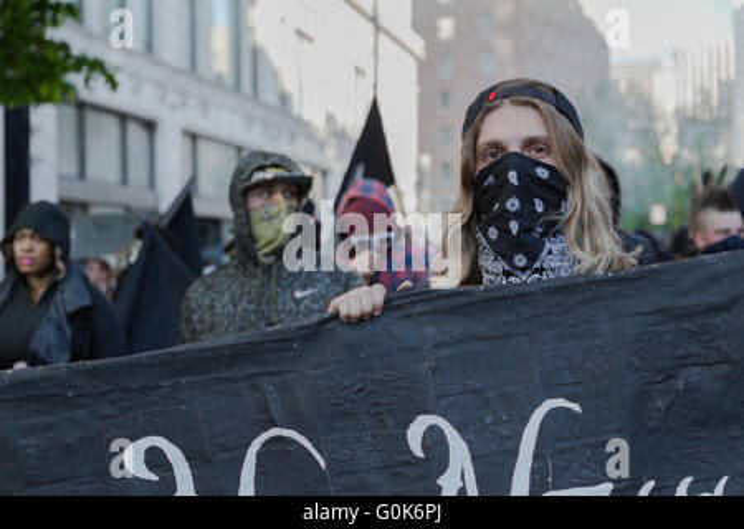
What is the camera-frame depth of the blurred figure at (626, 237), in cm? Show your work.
Edges: (596, 156), (657, 263)
True size parallel to the image plane ~ 44.6 cm
Size in the image = sqrt((657 - 596)**2 + (263 - 156)**2) = 123 px
Focal length ~ 1070 px
Depth = focal length * true size / size in the image = 1070 * 44.6 / 123 = 388.0 cm
